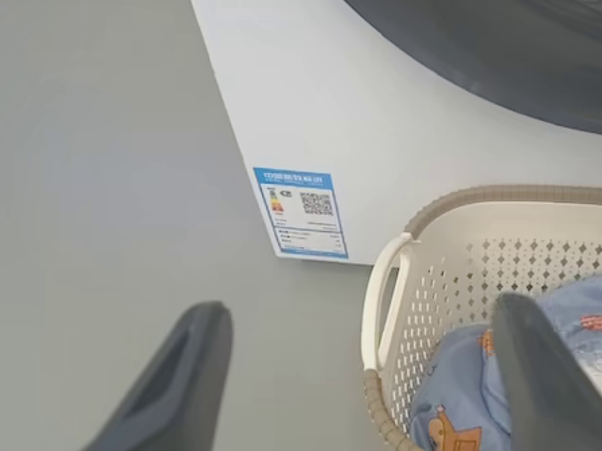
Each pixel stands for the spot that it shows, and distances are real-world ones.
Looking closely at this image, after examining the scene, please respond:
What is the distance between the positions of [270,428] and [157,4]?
2.220 ft

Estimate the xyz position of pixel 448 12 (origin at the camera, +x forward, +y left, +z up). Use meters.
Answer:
(0.342, -0.077, 0.112)

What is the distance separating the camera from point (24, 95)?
0.89m

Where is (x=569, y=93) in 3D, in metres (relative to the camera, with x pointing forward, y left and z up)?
(0.351, -0.146, 0.072)

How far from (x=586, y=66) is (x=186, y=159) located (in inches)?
19.64

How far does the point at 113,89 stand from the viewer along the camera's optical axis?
2.853 ft

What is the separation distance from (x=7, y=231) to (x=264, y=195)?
324 mm

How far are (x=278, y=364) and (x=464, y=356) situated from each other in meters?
0.16

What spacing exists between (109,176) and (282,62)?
0.38 metres

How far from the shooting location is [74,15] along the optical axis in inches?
38.82

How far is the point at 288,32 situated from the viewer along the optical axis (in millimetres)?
417

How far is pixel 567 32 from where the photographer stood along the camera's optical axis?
1.085 feet

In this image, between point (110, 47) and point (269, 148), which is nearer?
point (269, 148)

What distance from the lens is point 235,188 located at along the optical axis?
27.81 inches

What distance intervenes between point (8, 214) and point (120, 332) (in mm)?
228

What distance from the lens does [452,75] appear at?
371mm

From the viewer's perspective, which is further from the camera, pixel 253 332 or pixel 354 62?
pixel 253 332

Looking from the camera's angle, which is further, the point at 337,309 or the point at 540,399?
the point at 337,309

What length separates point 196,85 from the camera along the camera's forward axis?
0.84 m

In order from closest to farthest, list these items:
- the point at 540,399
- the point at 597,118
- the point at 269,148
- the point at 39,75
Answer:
1. the point at 540,399
2. the point at 597,118
3. the point at 269,148
4. the point at 39,75

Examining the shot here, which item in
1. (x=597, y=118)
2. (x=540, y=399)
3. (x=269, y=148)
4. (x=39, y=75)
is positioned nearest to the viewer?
(x=540, y=399)

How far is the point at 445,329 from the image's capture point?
19.83 inches

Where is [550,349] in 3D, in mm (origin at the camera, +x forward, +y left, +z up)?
(84, -32, -16)
